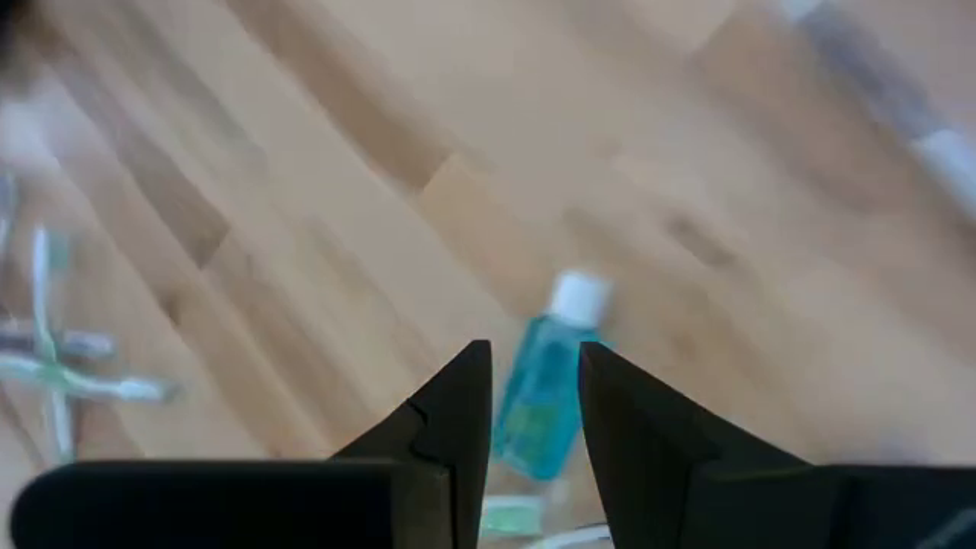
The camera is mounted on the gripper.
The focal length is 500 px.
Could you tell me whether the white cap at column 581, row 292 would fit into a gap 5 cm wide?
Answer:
yes
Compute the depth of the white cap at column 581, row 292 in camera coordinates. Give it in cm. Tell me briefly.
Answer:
From the lens, the white cap at column 581, row 292 is about 20 cm away.
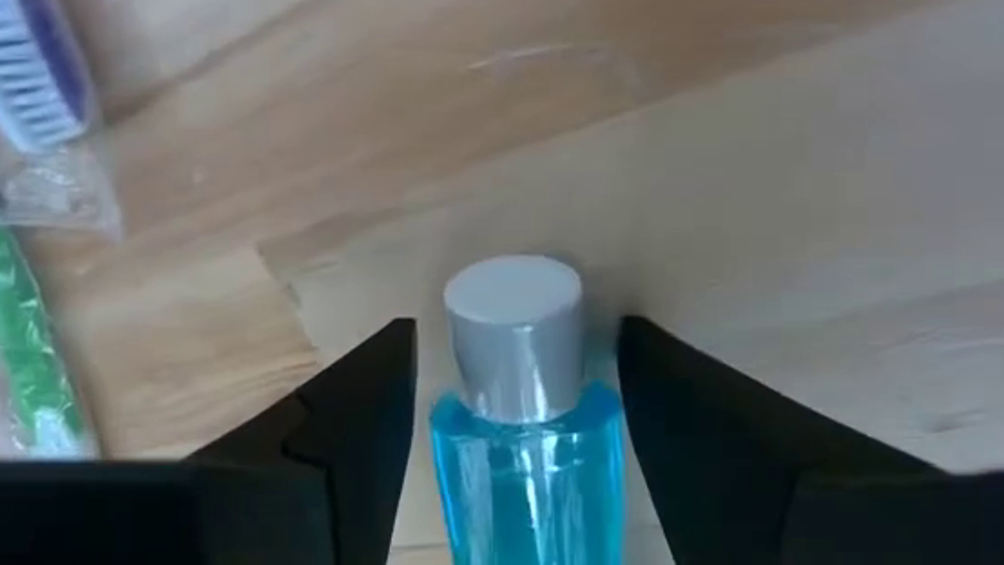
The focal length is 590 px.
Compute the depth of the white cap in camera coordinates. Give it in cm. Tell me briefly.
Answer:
From the lens, the white cap is about 9 cm away.
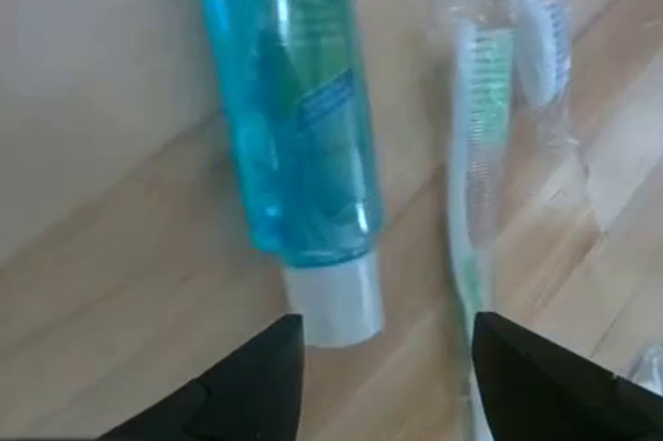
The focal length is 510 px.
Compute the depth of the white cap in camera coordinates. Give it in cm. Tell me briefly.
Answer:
From the lens, the white cap is about 12 cm away.
